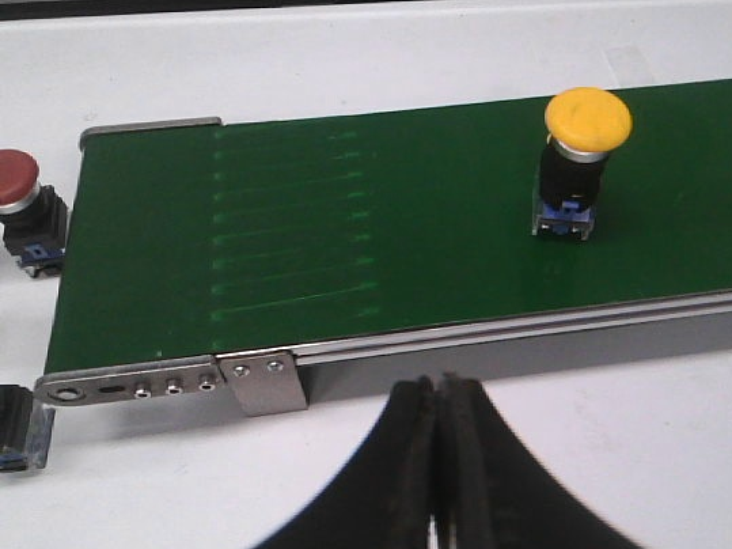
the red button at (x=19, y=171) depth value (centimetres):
35.8
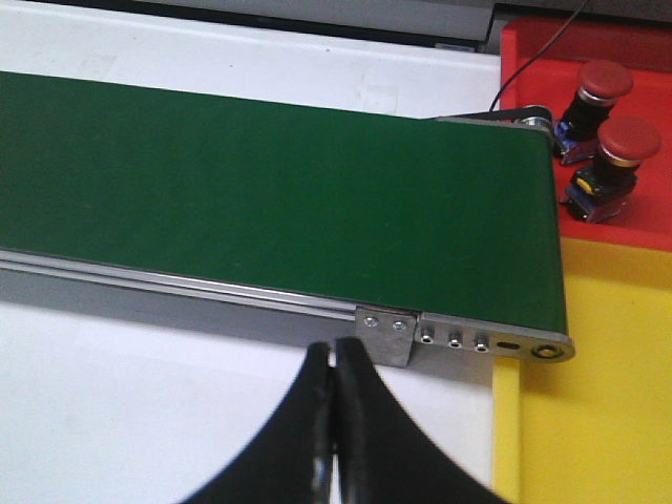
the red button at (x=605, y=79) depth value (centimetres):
37.2
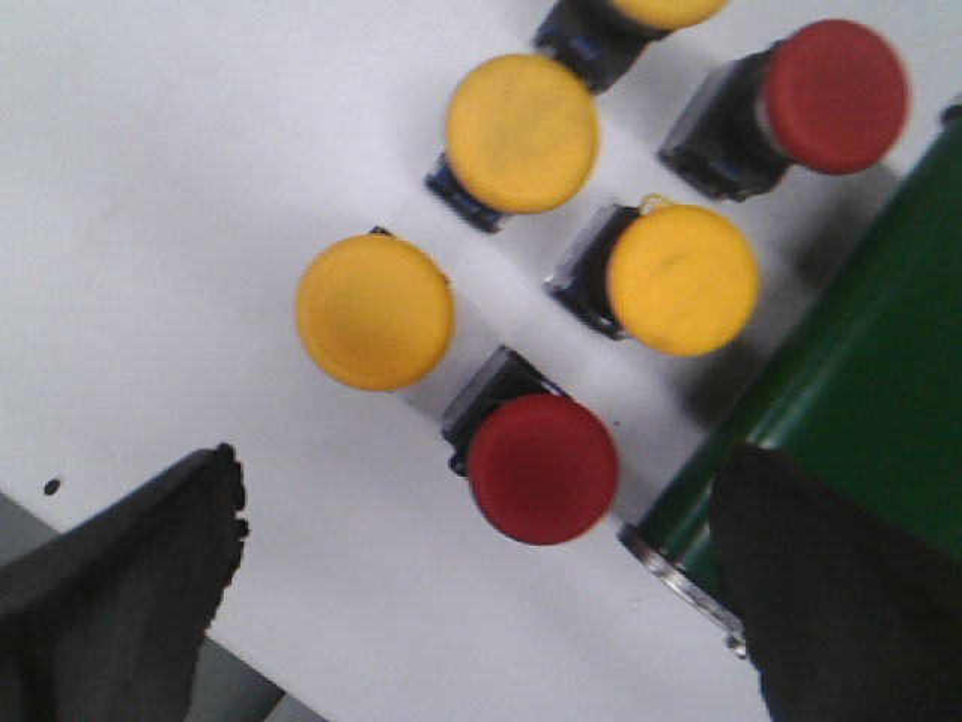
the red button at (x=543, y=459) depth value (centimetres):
18.5
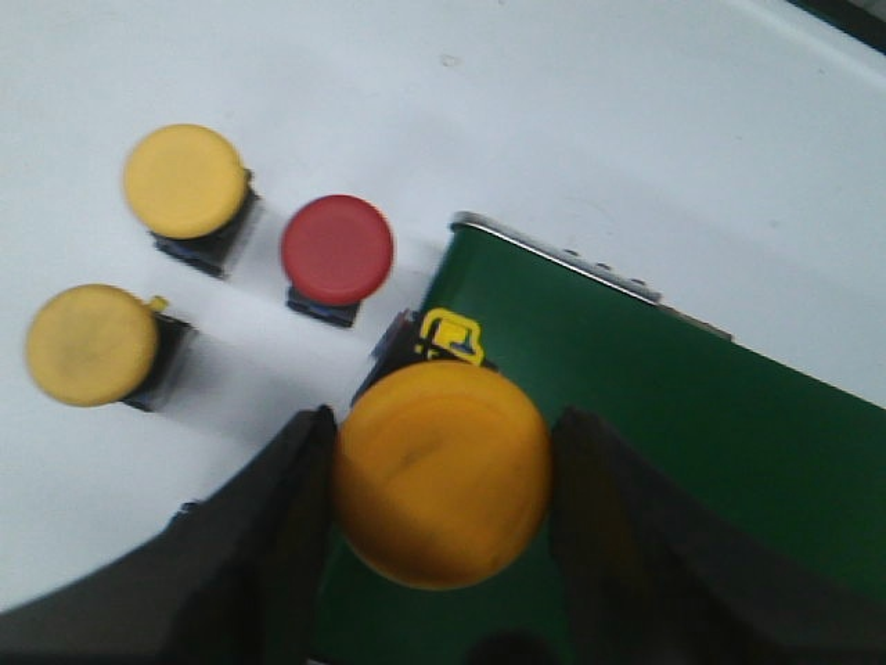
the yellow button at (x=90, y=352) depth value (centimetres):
21.2
